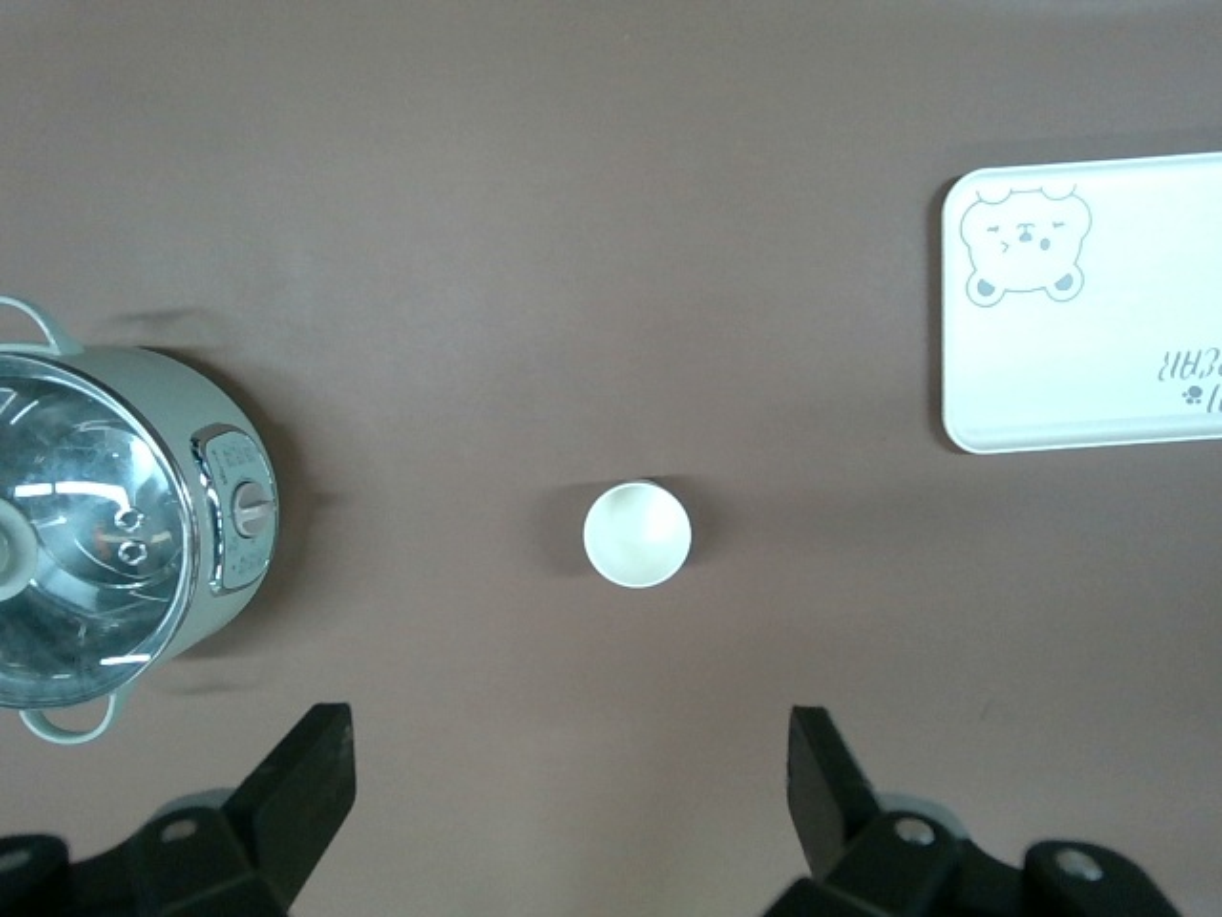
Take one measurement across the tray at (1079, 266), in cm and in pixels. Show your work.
Physical size ≈ 22.2 cm
Opposite edges: (1082, 163), (1082, 446)
Apparent size = 446 - 163 = 283 px
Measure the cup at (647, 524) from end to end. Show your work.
Physical size ≈ 8.0 cm
Opposite edges: (599, 573), (675, 497)
Apparent size = √((675 - 599)² + (573 - 497)²) = 107 px
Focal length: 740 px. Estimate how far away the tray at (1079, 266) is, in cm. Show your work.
Distance = focal length × physical size / apparent size = 740 × 22.2 / 283 = 58.0 cm
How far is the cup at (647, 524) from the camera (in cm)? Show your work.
Distance = focal length × physical size / apparent size = 740 × 8.0 / 107 = 55.3 cm
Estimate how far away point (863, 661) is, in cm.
63.3
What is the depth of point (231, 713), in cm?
64.6
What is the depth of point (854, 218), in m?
0.581
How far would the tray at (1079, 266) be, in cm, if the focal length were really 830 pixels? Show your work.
Distance = focal length × physical size / apparent size = 830 × 22.2 / 283 = 65.1 cm
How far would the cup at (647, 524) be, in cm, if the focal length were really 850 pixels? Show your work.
Distance = focal length × physical size / apparent size = 850 × 8.0 / 107 = 63.6 cm
